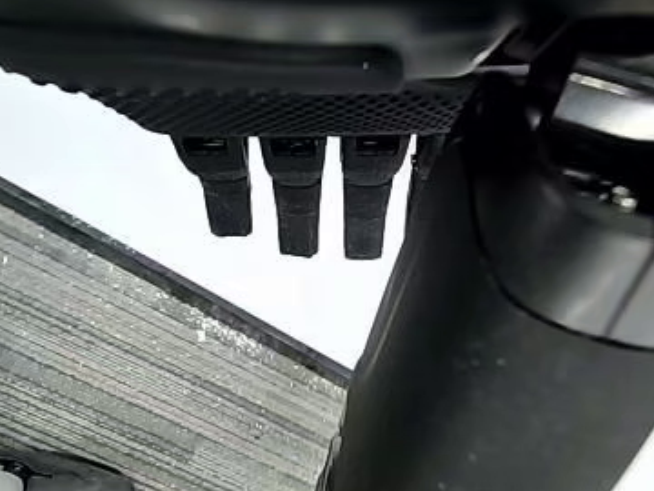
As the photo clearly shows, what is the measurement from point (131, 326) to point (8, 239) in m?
0.153

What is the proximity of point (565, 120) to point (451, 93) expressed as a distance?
24mm

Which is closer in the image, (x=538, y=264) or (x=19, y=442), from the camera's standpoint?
(x=538, y=264)

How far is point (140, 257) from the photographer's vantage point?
52.6cm

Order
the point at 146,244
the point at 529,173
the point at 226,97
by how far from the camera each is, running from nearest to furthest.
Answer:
the point at 529,173 → the point at 226,97 → the point at 146,244

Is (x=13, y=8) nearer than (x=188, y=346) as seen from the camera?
Yes

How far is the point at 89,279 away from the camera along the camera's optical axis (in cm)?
58.4

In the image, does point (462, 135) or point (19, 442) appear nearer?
point (462, 135)

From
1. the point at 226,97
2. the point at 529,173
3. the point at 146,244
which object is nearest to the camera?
the point at 529,173

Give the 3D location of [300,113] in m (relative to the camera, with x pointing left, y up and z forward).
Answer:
(0.004, 0.020, 0.084)

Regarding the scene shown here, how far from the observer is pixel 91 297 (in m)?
0.583

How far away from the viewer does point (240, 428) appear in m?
0.612

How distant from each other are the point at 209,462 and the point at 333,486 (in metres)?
0.570

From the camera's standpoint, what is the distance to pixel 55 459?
1.831 feet

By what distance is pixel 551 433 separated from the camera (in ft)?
0.194

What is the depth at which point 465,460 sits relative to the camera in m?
0.062

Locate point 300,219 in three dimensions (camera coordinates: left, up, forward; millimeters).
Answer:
(9, 9, 178)

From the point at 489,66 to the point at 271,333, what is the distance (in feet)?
1.819

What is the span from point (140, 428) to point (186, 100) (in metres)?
0.576

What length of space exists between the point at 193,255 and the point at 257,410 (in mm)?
214

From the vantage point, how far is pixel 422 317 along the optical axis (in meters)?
0.061

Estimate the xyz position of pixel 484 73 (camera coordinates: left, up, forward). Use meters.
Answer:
(-0.018, 0.020, 0.062)

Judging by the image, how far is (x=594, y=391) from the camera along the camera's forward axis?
56 millimetres
